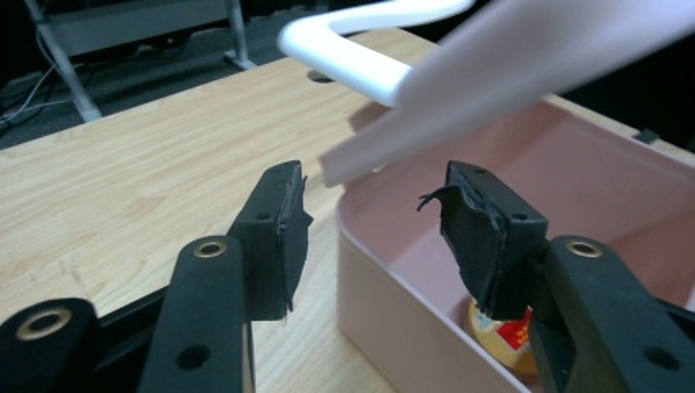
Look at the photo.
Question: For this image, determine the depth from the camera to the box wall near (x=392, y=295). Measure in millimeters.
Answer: Approximately 181 mm.

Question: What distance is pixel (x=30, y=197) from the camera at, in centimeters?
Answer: Approximately 35 cm.

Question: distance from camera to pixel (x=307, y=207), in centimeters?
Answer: Approximately 36 cm.

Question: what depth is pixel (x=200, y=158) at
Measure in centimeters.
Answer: Approximately 41 cm.

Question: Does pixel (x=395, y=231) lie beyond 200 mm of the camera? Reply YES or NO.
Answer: YES.

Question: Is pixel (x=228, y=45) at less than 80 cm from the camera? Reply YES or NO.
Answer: NO.

